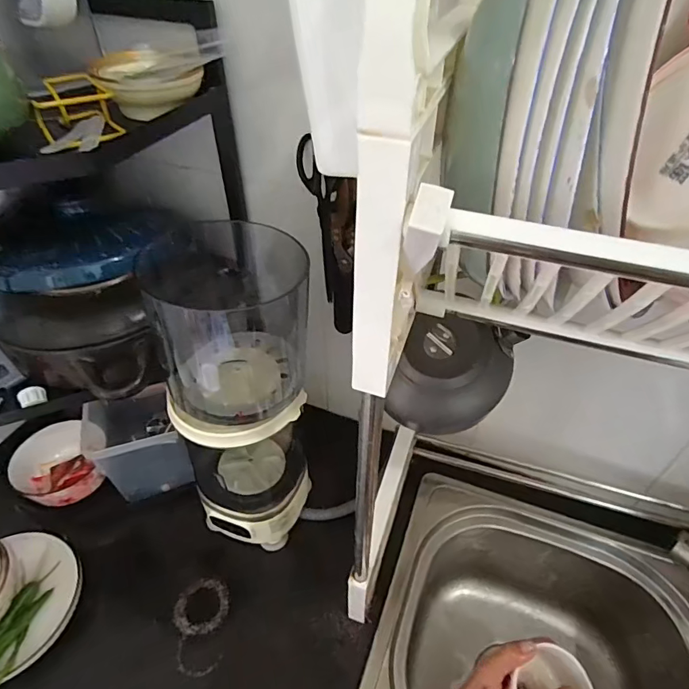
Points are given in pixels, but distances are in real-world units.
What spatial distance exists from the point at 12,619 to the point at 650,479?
0.843 metres

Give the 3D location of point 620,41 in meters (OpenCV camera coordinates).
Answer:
(0.108, -0.118, 0.174)

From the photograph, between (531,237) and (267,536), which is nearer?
(531,237)

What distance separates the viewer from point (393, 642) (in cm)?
53.8

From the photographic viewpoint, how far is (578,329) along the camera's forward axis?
0.903 ft

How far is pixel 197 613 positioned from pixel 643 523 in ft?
1.974

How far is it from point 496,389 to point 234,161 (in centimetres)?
39.2

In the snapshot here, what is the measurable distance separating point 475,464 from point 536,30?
611 millimetres

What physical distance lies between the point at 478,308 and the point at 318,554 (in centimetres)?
45.1

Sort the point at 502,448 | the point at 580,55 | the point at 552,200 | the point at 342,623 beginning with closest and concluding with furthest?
the point at 580,55 < the point at 552,200 < the point at 342,623 < the point at 502,448

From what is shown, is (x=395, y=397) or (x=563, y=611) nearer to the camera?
(x=395, y=397)

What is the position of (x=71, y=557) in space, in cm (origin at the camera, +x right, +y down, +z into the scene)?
(-35.6, 27.9, 59.9)

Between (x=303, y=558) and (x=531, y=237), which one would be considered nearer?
(x=531, y=237)

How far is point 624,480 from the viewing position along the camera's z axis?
62.0 cm

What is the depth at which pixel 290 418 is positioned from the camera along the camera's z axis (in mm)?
478

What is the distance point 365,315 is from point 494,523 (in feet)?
1.864

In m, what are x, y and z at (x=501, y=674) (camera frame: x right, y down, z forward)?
(0.164, 0.344, 0.455)

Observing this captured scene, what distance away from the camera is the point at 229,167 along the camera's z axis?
542 millimetres

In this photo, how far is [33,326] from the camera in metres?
0.467

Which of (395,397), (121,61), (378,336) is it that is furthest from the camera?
(121,61)

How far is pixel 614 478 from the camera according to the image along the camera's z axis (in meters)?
0.622

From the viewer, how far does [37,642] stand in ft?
1.788

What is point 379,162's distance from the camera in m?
0.168
